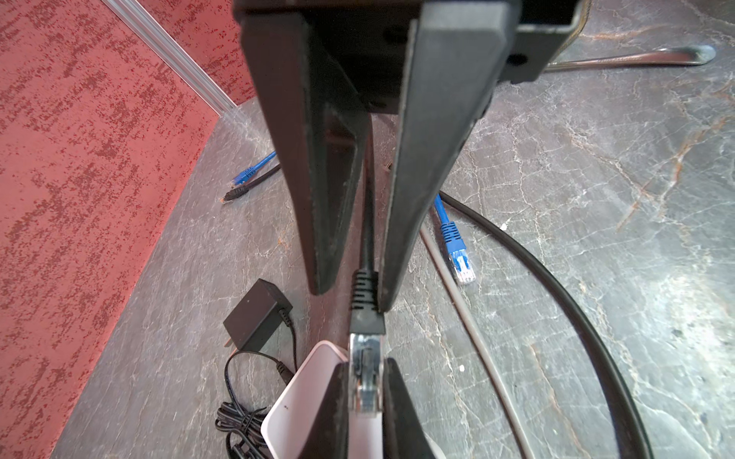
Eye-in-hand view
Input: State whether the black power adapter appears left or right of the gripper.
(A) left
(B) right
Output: (A)
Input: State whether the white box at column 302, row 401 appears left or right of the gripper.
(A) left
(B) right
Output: (A)
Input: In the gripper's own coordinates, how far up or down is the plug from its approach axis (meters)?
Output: 0.015 m up
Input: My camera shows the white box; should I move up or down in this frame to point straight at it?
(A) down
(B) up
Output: (A)
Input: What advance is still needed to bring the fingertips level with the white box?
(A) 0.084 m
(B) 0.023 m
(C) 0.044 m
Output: (C)
